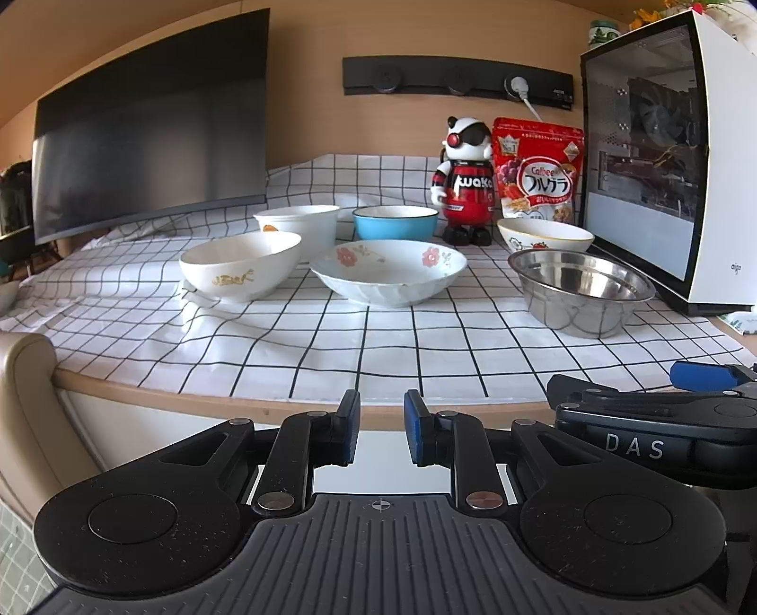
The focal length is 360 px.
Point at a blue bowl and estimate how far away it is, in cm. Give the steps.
Position in the image: (395, 222)
Edges: (353, 222), (436, 223)
Span in pixels = √((436 − 353)² + (223 − 222)²) = 83 px
True span ≈ 12.7 cm
Distance = focal length × true span / span in pixels = 360 × 12.7 / 83 = 55.1 cm
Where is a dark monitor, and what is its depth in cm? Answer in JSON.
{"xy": [152, 123], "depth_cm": 55.7}
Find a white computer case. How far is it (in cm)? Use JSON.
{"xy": [672, 180], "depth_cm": 34.9}
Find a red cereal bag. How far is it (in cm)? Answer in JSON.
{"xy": [537, 170], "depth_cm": 58.1}
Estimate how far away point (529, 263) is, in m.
0.379
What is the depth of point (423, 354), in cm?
30.1
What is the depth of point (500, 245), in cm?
65.2
